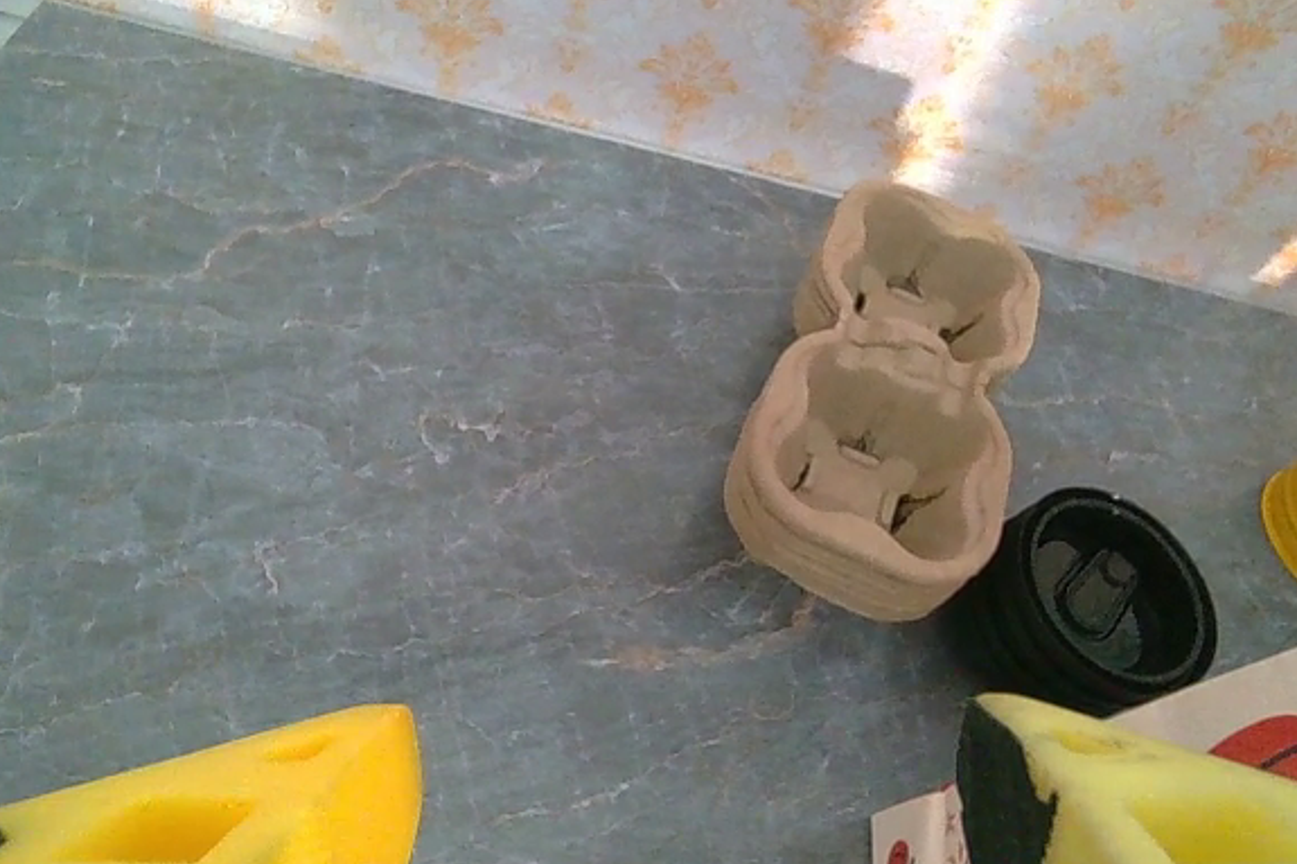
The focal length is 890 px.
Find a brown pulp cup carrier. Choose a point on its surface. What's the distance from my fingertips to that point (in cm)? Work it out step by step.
Where the fingertips would meet: pixel (683, 745), depth ~ 9.4 cm
Brown pulp cup carrier: pixel (867, 488), depth ~ 39.3 cm
Ahead = object depth - fingertip depth = 39.3 - 9.4 = 29.9 cm
Right of the fingertips ~ 8.5 cm
Down from the fingertips ~ -0.3 cm
Total distance = sqrt(ahead**2 + right**2 + down**2) = sqrt(29.9**2 + 8.5**2 + (-0.3)**2) = 31.1 cm
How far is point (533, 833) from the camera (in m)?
0.32
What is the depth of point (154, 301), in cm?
40.5
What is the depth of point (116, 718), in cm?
31.2
